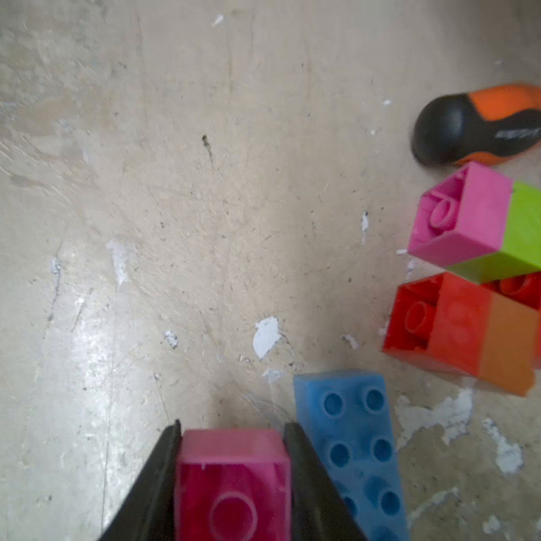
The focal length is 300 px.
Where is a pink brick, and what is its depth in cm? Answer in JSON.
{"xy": [460, 222], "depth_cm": 12.1}
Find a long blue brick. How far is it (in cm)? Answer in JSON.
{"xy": [343, 410], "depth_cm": 11.2}
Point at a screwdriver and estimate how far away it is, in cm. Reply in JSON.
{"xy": [487, 125], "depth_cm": 13.2}
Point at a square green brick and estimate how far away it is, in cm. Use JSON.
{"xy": [520, 258], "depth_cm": 11.9}
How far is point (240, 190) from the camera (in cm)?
15.2
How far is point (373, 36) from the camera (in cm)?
17.6
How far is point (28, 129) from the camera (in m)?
0.152
